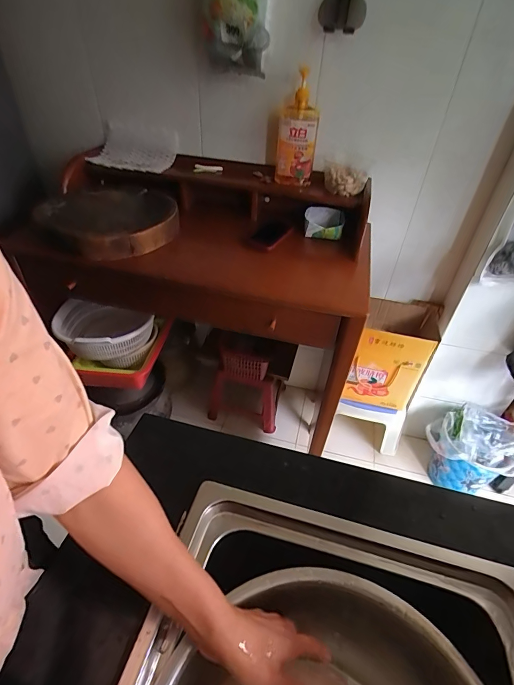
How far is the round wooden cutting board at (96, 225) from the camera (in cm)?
96.2
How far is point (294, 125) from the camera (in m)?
0.910
